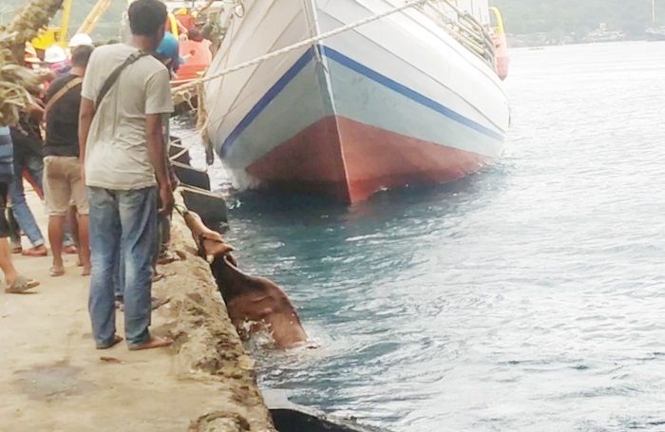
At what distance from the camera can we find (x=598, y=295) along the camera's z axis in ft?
31.1

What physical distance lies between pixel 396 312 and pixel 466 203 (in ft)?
20.6

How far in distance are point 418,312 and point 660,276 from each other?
2620 mm

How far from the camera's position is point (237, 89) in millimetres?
15398

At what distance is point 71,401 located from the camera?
4.48 m

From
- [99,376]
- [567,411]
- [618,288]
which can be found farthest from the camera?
[618,288]

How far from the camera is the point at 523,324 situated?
8.59 meters

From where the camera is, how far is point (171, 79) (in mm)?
5301

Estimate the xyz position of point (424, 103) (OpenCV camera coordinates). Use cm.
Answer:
(135, -167, 1521)

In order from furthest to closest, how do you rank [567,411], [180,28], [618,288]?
1. [180,28]
2. [618,288]
3. [567,411]

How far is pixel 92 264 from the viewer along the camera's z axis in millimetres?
5234

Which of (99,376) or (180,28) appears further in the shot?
(180,28)

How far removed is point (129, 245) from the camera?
5098 millimetres

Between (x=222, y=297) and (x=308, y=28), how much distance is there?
7.08 metres

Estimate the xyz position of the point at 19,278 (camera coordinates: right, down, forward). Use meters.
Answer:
(-2.00, 0.40, 6.57)

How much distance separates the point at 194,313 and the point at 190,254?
5.36 ft

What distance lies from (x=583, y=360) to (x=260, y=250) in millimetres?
5851

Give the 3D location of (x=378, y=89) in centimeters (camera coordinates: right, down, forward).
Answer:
(64, -177, 1441)

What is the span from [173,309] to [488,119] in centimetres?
1243

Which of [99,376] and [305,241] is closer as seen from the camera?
[99,376]

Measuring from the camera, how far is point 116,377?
479 cm

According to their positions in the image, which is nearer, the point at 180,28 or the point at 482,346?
the point at 482,346

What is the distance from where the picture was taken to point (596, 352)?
25.3 ft
